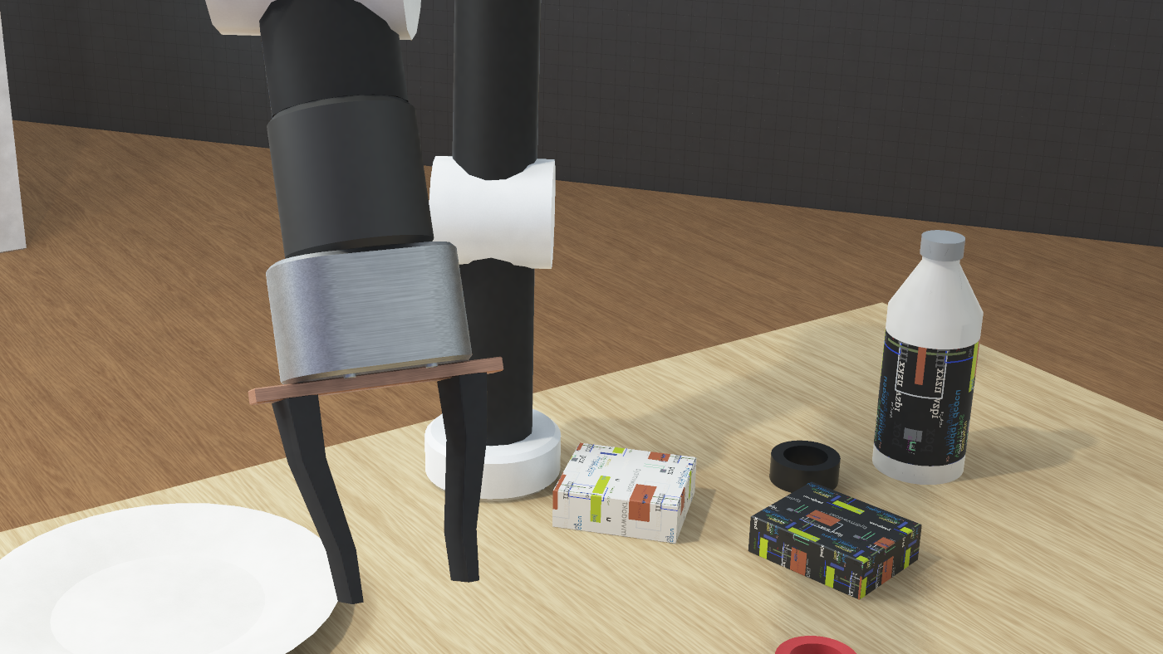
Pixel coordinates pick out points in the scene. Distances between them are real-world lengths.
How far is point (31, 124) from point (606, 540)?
12.578 feet

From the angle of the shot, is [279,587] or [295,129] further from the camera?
[279,587]

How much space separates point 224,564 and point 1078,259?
2947 millimetres

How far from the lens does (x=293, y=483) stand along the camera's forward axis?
1126 millimetres

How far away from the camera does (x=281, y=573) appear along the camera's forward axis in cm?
99.5

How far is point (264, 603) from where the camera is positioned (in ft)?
3.183

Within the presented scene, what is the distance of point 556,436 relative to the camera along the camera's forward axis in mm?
1129

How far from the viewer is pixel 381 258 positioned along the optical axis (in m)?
0.631

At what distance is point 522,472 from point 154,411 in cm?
178.3

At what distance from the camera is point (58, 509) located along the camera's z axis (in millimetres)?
2412

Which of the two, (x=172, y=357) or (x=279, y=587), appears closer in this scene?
(x=279, y=587)

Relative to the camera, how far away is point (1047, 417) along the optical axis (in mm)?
1260

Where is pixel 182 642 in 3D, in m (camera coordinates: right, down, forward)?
(-0.233, 0.184, 0.929)

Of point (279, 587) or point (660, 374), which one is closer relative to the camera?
point (279, 587)

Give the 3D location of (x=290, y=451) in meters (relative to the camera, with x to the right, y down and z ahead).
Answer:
(-0.116, 0.050, 0.638)

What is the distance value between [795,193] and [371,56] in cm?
334.8

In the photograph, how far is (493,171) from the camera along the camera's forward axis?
1.044m

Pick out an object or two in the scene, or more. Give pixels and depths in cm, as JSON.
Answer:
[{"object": "bottle", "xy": [929, 368], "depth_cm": 111.4}]
